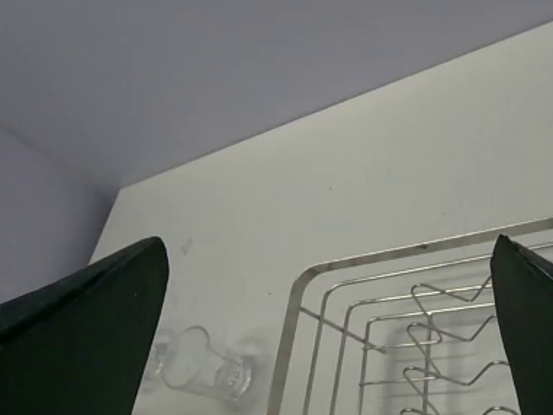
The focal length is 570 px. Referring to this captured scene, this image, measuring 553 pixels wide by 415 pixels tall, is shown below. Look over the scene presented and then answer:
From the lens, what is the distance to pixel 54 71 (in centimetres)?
83.6

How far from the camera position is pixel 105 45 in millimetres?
772

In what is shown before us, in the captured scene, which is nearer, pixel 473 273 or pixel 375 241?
pixel 473 273

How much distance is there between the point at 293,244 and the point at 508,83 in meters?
0.303

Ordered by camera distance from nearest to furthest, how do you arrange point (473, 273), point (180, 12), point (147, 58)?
point (473, 273)
point (180, 12)
point (147, 58)

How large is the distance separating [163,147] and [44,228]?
253 millimetres

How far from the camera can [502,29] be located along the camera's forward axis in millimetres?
613

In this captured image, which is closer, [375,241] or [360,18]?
[375,241]

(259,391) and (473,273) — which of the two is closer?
(473,273)

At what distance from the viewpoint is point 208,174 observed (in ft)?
2.942

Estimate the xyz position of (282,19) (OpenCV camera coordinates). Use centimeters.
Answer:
(0.7, -22.3, 67.2)

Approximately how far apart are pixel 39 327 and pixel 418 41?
0.630m

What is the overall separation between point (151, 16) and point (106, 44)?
9.1 centimetres

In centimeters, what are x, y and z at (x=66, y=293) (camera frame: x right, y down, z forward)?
(-3.8, 1.6, 11.0)

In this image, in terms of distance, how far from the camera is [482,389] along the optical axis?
0.438m

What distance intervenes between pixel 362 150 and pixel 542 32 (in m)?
0.245

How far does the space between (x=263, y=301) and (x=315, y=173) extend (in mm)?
174

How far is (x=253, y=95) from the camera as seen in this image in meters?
0.790

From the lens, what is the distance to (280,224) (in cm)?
71.6

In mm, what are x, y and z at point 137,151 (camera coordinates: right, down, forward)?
(-224, -92, 960)

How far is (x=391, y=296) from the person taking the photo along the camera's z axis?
1.789 feet

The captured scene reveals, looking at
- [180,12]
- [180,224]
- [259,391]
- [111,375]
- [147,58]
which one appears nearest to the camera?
[111,375]

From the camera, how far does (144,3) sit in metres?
0.697
